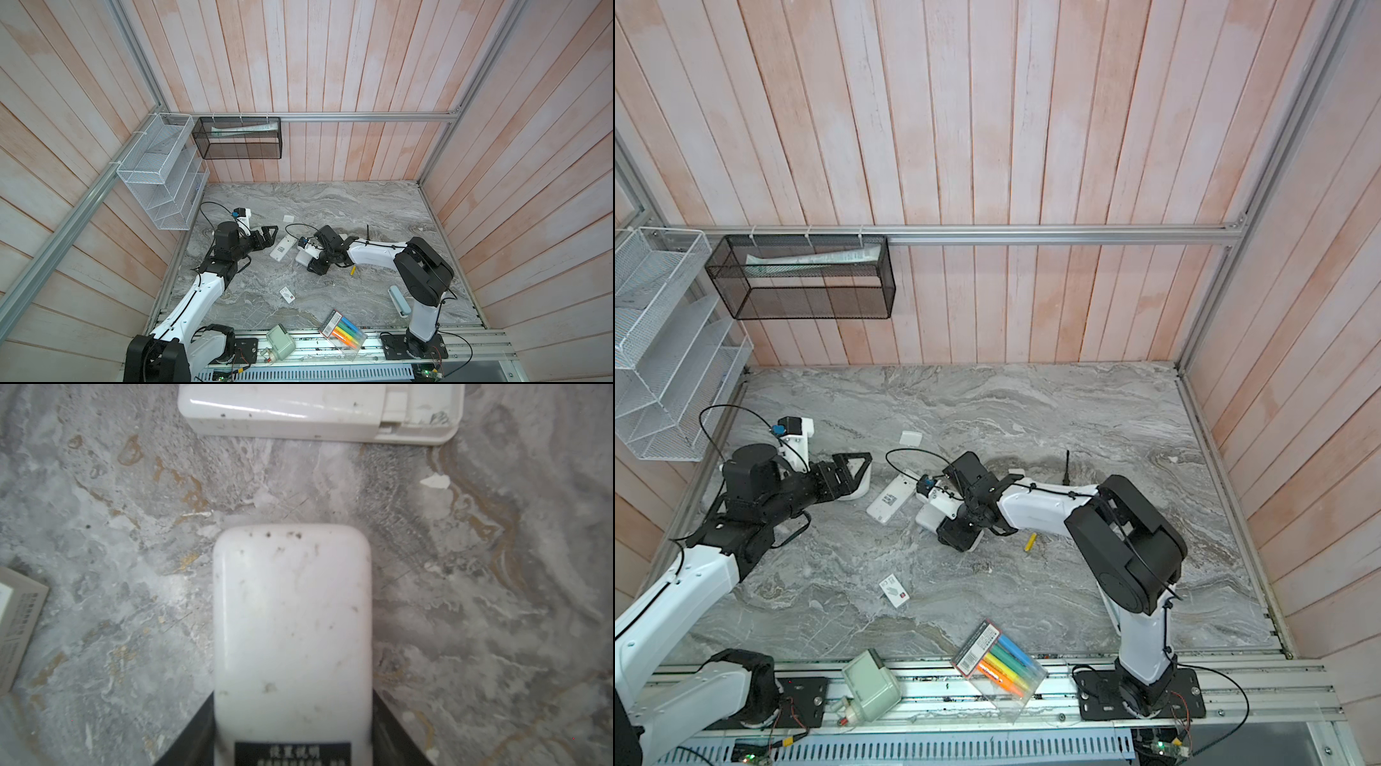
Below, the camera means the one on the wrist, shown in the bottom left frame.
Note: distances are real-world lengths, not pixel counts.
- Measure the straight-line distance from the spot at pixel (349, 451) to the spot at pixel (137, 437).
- About 11.2 centimeters, straight-line.
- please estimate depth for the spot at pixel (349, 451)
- About 10.5 centimeters from the camera.
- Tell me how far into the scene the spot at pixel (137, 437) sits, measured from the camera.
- Approximately 11.5 centimeters.
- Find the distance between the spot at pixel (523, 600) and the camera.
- 9.5 centimeters or so.
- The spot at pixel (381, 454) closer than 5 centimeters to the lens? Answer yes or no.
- No.
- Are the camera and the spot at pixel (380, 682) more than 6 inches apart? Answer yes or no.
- No.
